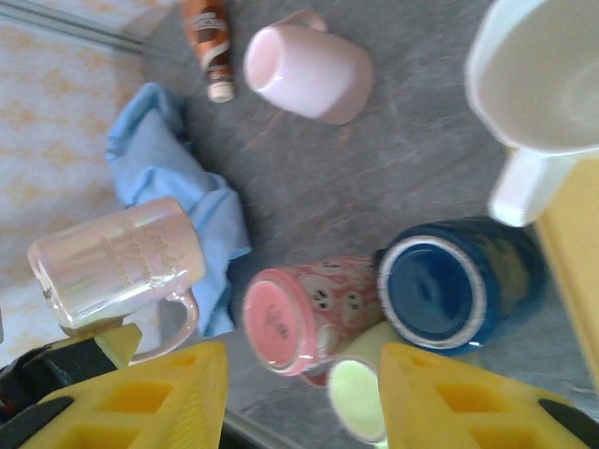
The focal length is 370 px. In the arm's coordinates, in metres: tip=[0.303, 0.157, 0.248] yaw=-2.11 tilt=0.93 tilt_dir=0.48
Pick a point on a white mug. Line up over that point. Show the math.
White mug: pixel (313, 74)
Going straight down, the gripper lands at: (556, 272)
Error right in the picture: about -0.158 m
Error up in the picture: about 0.156 m
Picture right, in the arm's axes = (cos(yaw), sin(yaw)) = (cos(-2.11), sin(-2.11)) = (-0.513, -0.858)
Picture up, in the arm's axes = (-sin(yaw), cos(yaw)) = (0.858, -0.513)
Move = error right * picture right + error up * picture up = -0.158 * (-0.513, -0.858) + 0.156 * (0.858, -0.513) = (0.215, 0.056) m
Goal = tip + move = (0.303, 0.157) + (0.215, 0.056) = (0.518, 0.213) m
Length of the move = sqrt(0.215^2 + 0.056^2) = 0.222 m
Already lined up (within 0.02 m)? 0.222 >= 0.02, so no
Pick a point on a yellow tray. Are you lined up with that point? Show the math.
Yellow tray: pixel (568, 226)
Going straight down, the gripper lands at: (556, 272)
Error right in the picture: about 0.004 m
Error up in the picture: about 0.029 m
Picture right, in the arm's axes = (cos(yaw), sin(yaw)) = (cos(-2.11), sin(-2.11)) = (-0.513, -0.858)
Picture up, in the arm's axes = (-sin(yaw), cos(yaw)) = (0.858, -0.513)
Move = error right * picture right + error up * picture up = 0.004 * (-0.513, -0.858) + 0.029 * (0.858, -0.513) = (0.023, -0.018) m
Goal = tip + move = (0.303, 0.157) + (0.023, -0.018) = (0.326, 0.139) m
Length of the move = sqrt(0.023^2 + (-0.018)^2) = 0.029 m
Lined up (within 0.02 m)? 0.029 >= 0.02, so no
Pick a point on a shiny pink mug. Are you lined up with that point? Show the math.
Shiny pink mug: pixel (306, 309)
Going straight down, the gripper lands at: (556, 272)
Error right in the picture: about -0.129 m
Error up in the picture: about -0.032 m
Picture right, in the arm's axes = (cos(yaw), sin(yaw)) = (cos(-2.11), sin(-2.11)) = (-0.513, -0.858)
Picture up, in the arm's axes = (-sin(yaw), cos(yaw)) = (0.858, -0.513)
Move = error right * picture right + error up * picture up = -0.129 * (-0.513, -0.858) + (-0.032) * (0.858, -0.513) = (0.039, 0.127) m
Goal = tip + move = (0.303, 0.157) + (0.039, 0.127) = (0.342, 0.284) m
Length of the move = sqrt(0.039^2 + 0.127^2) = 0.133 m
Lined up (within 0.02 m)? 0.133 >= 0.02, so no
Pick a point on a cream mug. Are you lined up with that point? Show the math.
Cream mug: pixel (103, 268)
Going straight down, the gripper lands at: (556, 272)
Error right in the picture: about -0.228 m
Error up in the picture: about -0.002 m
Picture right, in the arm's axes = (cos(yaw), sin(yaw)) = (cos(-2.11), sin(-2.11)) = (-0.513, -0.858)
Picture up, in the arm's axes = (-sin(yaw), cos(yaw)) = (0.858, -0.513)
Move = error right * picture right + error up * picture up = -0.228 * (-0.513, -0.858) + (-0.002) * (0.858, -0.513) = (0.115, 0.197) m
Goal = tip + move = (0.303, 0.157) + (0.115, 0.197) = (0.418, 0.354) m
Length of the move = sqrt(0.115^2 + 0.197^2) = 0.228 m
Lined up (within 0.02 m)? 0.228 >= 0.02, so no
